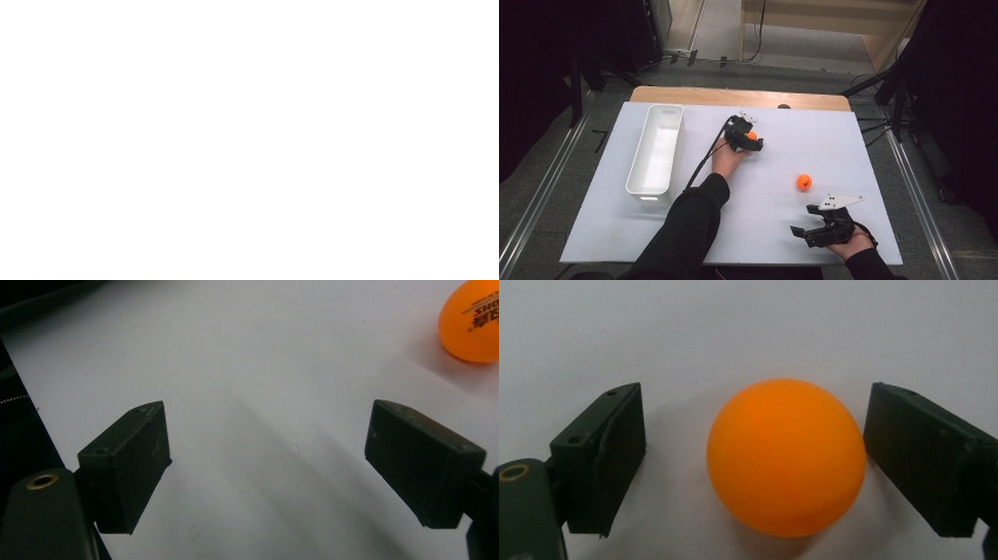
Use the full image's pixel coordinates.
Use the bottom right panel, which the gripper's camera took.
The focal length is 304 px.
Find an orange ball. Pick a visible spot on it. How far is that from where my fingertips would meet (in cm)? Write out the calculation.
Where the fingertips would meet: pixel (750, 403), depth ≈ 11.2 cm
Orange ball: pixel (786, 459), depth ≈ 6.8 cm
Ahead = object depth - fingertip depth = 6.8 - 11.2 = -4.4 cm
Right of the fingertips ≈ 0.4 cm
Down from the fingertips ≈ 1.2 cm
Straight-line distance = sqrt(ahead^2 + right^2 + down^2) = sqrt((-4.4)^2 + 0.4^2 + 1.2^2) = 4.6 cm
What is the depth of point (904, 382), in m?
0.11
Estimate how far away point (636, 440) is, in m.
0.09
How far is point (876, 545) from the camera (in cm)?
8.8
